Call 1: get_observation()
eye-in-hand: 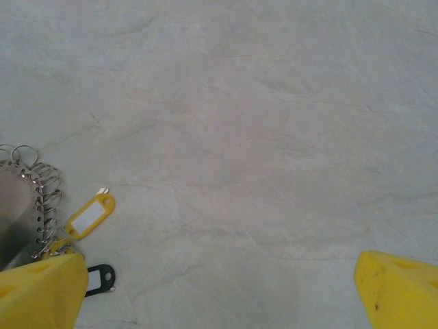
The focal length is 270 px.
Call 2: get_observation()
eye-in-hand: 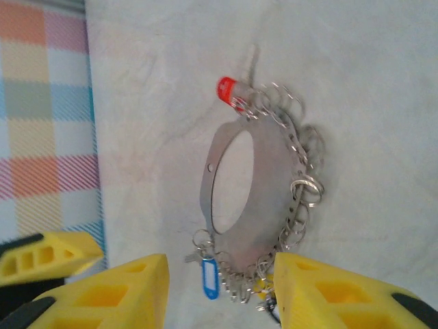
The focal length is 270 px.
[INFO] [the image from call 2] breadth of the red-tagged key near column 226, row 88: 2.3 cm
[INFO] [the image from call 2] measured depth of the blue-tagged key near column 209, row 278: 30.2 cm
